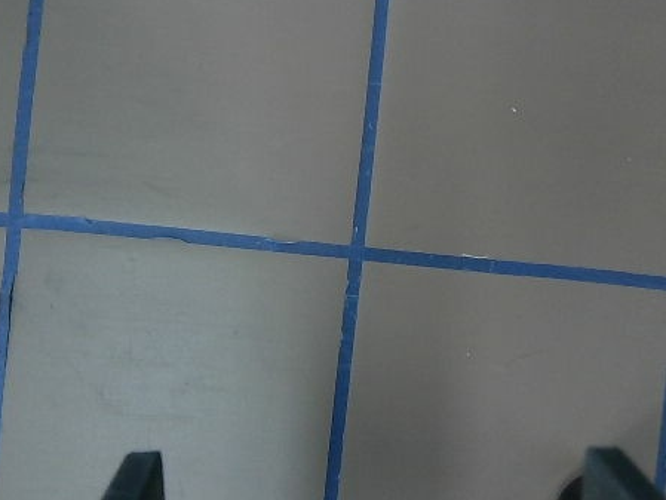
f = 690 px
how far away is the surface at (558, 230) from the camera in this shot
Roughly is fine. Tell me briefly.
The depth at the surface at (558, 230) is 20 inches.

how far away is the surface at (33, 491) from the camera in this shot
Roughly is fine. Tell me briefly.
The depth at the surface at (33, 491) is 19 inches.

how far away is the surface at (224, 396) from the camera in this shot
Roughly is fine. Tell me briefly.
The depth at the surface at (224, 396) is 19 inches.

